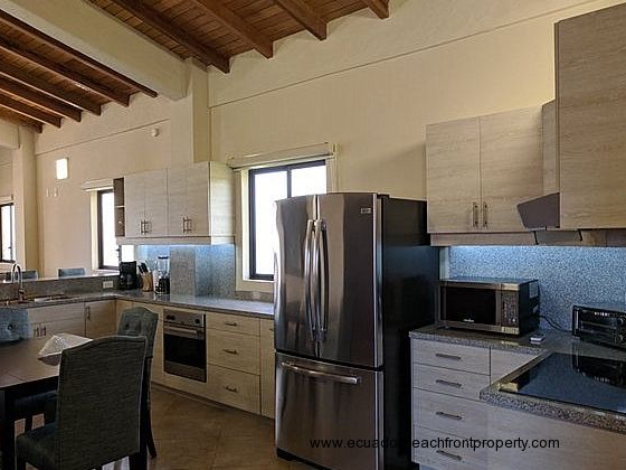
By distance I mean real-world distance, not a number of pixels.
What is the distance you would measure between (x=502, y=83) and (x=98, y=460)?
10.4ft

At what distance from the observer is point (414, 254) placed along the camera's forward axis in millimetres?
3141

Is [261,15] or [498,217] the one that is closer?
[498,217]

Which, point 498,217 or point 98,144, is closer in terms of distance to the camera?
point 498,217

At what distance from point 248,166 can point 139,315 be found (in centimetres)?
184

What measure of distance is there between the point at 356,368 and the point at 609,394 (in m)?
1.44

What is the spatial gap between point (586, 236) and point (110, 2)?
4.24 meters

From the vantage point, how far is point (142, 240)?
525 cm

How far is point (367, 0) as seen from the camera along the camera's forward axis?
11.6ft

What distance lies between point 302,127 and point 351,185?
29.8 inches

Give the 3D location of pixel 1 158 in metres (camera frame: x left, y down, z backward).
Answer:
(5.57, -1.37, -8.68)

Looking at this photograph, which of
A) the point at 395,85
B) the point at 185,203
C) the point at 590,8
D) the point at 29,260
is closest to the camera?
the point at 590,8

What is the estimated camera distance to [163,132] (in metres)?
5.54

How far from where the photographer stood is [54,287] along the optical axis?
17.7 feet

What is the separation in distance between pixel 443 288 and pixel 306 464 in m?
1.45

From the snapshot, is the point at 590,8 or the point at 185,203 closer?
the point at 590,8

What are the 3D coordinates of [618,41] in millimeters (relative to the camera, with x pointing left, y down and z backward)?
(-1118, -705, -1792)

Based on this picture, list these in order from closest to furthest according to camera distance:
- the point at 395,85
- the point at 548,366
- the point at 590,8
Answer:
the point at 548,366 < the point at 590,8 < the point at 395,85

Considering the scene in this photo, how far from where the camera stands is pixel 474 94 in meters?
3.30

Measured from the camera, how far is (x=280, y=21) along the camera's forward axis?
13.6 feet

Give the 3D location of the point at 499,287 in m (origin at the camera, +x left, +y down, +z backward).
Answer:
(-1.07, 0.30, -2.81)

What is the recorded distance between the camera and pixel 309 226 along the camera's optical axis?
3088 millimetres

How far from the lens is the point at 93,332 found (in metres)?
5.03
